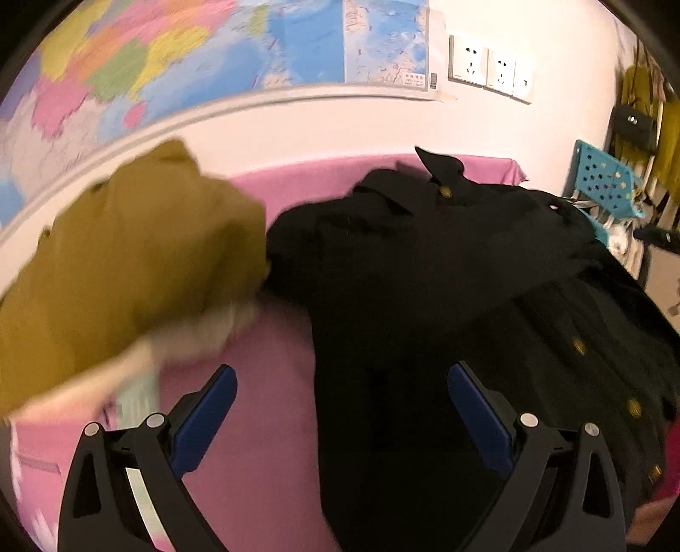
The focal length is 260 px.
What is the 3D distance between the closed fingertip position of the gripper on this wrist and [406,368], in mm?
44

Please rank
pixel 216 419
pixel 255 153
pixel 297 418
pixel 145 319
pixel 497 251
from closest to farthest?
pixel 216 419, pixel 145 319, pixel 297 418, pixel 497 251, pixel 255 153

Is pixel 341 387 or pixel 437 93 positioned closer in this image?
pixel 341 387

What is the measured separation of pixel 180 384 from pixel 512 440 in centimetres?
18.8

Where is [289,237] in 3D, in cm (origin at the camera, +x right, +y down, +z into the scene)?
(-4.1, -3.8, 19.6)

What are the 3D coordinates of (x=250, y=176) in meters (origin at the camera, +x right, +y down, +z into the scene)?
(-0.113, -0.138, 0.289)

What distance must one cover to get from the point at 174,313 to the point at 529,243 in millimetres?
282

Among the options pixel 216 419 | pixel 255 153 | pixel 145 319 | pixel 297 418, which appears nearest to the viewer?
pixel 216 419

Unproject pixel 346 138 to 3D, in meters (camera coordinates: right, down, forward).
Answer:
(0.007, -0.202, 0.313)

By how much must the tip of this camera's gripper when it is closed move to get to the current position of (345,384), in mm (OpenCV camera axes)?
(3, 23, 13)

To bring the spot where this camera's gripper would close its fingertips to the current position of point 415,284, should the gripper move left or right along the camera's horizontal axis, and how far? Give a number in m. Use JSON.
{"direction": "right", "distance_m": 0.053}

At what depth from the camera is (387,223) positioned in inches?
8.95

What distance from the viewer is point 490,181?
1.338ft

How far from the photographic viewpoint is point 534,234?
0.194 m

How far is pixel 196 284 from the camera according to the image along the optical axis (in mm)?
127

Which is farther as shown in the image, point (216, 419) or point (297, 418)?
point (297, 418)

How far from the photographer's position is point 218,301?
0.144 metres

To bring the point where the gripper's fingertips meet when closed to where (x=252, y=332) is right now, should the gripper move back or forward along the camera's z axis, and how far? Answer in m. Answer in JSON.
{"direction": "forward", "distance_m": 0.043}

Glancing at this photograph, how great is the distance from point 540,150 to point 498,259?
52.0 centimetres

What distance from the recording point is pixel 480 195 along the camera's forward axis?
29.0 cm

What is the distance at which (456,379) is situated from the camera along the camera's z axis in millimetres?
100

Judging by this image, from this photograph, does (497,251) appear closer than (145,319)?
No

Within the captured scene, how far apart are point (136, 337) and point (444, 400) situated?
0.186m

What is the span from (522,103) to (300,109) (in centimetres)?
45.0

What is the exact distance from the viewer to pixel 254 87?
22.4cm

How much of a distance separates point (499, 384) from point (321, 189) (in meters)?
0.291

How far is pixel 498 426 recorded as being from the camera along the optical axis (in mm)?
62
